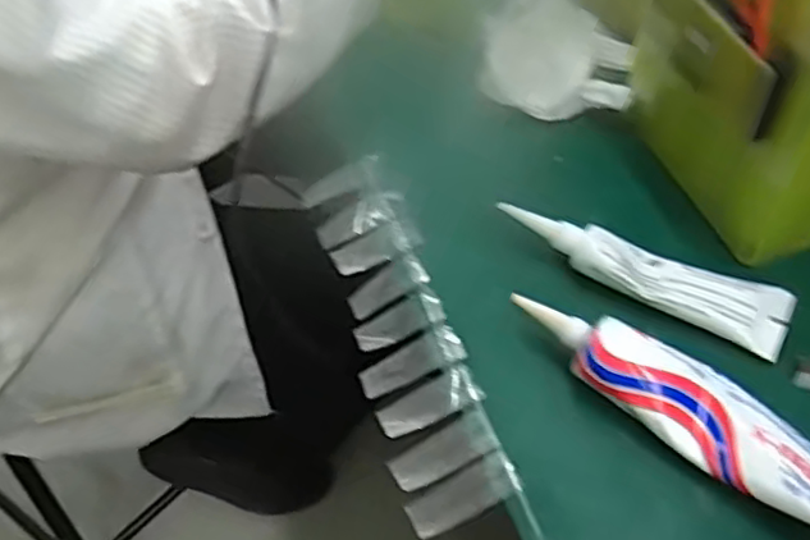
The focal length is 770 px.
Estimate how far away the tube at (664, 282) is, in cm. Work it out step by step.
Endpoints: (500, 203), (787, 335)
True size ≈ 16.1 cm
Apparent size = √((787 - 500)² + (335 - 203)²) = 316 px
Depth = focal length × true size / apparent size = 770 × 16.1 / 316 = 39.2 cm
